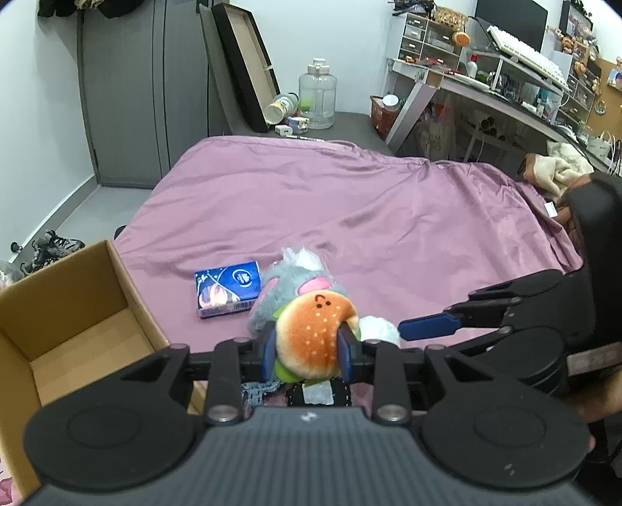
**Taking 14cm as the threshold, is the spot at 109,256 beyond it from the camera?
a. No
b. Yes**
b.

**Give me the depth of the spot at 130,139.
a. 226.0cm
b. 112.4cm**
b.

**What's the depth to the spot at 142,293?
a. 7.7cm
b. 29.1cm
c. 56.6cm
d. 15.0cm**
b.

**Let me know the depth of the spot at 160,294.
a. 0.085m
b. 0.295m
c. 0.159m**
b.

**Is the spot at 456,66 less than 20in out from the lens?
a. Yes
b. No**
b.

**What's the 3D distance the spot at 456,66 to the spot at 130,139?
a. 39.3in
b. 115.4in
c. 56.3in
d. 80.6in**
c.

